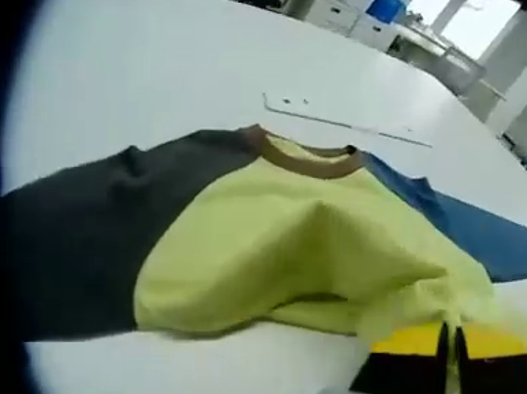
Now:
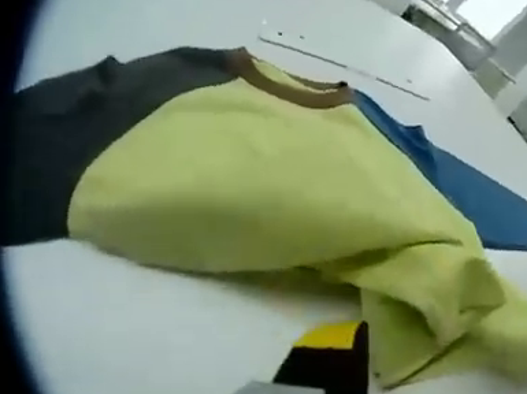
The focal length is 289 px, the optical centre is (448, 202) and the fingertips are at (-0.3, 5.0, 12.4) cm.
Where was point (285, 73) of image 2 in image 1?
[299, 145]
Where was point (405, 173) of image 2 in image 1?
[418, 226]
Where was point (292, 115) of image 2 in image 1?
[312, 189]
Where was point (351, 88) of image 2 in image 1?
[359, 151]
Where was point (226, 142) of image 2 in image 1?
[259, 224]
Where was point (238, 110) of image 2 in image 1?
[265, 191]
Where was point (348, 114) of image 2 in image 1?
[361, 178]
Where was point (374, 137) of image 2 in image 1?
[386, 197]
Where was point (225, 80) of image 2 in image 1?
[248, 161]
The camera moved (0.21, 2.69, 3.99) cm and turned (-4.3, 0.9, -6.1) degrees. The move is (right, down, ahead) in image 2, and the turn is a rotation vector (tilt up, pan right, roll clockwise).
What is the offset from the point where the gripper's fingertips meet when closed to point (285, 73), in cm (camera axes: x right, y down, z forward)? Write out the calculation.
In image 1: (299, 145)
Lens distortion: too large to triangulate
Estimated depth ≈ 22.5 cm
Right of the camera ≈ -15.7 cm
Down from the camera ≈ -12.4 cm
From the fingertips = (right, down, depth) - fingertips = (-15.7, -12.4, 22.5) - (-0.3, 5.0, 12.4) = (-15.4, -17.4, 10.1) cm
Between the fingers? no
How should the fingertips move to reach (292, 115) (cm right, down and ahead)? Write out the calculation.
In image 1: (312, 189)
Lens distortion: too large to triangulate
Estimated depth ≈ 20.2 cm
Right of the camera ≈ -12.7 cm
Down from the camera ≈ -7.0 cm
From the fingertips = (right, down, depth) - fingertips = (-12.7, -7.0, 20.2) - (-0.3, 5.0, 12.4) = (-12.4, -12.0, 7.8) cm
Between the fingers? no
